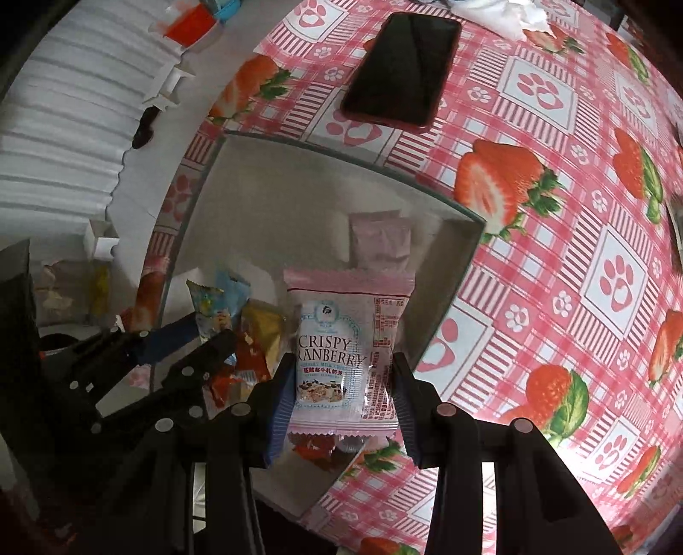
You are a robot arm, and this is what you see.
camera depth of pixel 415,105: 16 centimeters
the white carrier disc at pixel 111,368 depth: white carrier disc not visible
strawberry-print tablecloth pixel: 555,222
front-most of the pink packet at pixel 380,239, pixel 163,242: the pink packet at pixel 380,239
pixel 305,121 camera range: 20 centimeters
